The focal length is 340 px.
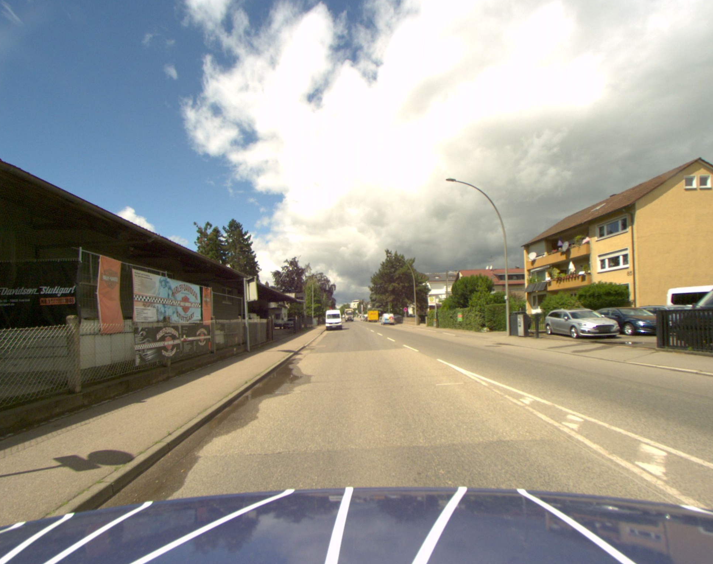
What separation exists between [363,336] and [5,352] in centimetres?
2134

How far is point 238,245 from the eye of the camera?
68.8m

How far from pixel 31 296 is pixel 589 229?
39.0 meters

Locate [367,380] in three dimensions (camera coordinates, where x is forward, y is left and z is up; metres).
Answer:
(8.51, -0.28, -2.59)

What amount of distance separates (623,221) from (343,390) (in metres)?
30.2

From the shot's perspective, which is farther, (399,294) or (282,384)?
(399,294)

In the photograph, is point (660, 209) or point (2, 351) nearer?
point (2, 351)

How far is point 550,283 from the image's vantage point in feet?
117

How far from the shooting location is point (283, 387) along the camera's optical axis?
319 inches

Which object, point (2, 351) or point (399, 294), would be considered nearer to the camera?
point (2, 351)

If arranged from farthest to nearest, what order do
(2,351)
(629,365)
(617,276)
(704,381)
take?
(617,276) > (629,365) > (704,381) > (2,351)

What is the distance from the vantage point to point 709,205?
26.6 meters

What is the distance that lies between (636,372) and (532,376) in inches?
128

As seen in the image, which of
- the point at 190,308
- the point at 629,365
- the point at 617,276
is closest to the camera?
the point at 629,365

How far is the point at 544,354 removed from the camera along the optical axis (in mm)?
13248

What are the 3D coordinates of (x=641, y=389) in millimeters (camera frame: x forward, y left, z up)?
(6880, -5894, -2252)

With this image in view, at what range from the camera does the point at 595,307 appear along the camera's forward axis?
86.3 ft

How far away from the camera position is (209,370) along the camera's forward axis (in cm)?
998

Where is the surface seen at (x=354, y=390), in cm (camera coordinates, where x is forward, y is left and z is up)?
(739, 6, -248)

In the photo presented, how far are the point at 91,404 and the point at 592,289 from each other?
31.0m

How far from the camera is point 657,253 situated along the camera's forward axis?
85.2ft

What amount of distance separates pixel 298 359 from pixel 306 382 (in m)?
5.38

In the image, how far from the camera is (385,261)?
57.0m
